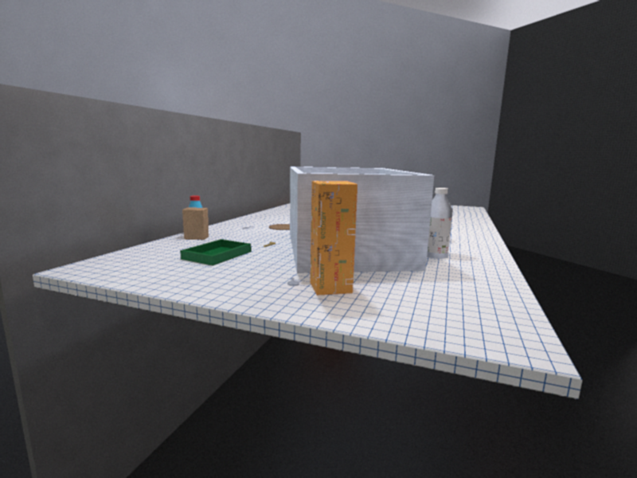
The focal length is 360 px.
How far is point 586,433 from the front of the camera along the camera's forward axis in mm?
1425

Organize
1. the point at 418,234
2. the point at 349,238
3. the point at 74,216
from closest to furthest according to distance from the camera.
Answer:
1. the point at 349,238
2. the point at 418,234
3. the point at 74,216

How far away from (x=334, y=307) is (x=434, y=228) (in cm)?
43.5

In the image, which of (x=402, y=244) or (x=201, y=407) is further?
(x=201, y=407)

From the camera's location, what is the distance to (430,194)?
809mm

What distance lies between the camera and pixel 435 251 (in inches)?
37.44

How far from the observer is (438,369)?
19.88 inches

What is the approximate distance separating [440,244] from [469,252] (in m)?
0.139

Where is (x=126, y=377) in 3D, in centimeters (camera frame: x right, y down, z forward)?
(-60.8, 43.7, 115.2)

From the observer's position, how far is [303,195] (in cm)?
77.7

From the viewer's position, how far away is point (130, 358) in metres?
1.162

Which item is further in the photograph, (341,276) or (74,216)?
(74,216)

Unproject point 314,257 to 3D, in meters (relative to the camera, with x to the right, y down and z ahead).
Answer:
(-0.008, 0.036, 0.702)

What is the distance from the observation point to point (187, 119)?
4.262 feet

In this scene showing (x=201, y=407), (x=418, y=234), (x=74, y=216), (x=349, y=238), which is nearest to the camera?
(x=349, y=238)

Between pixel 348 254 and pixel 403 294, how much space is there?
5.30 inches

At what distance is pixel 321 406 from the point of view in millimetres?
1546

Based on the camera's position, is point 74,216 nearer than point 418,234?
No

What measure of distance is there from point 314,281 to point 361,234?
0.173m

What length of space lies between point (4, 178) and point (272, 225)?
0.755 metres

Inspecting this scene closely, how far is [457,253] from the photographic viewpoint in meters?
1.008

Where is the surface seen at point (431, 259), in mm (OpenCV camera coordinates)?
(293, 53, 948)

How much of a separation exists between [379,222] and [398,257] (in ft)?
0.313
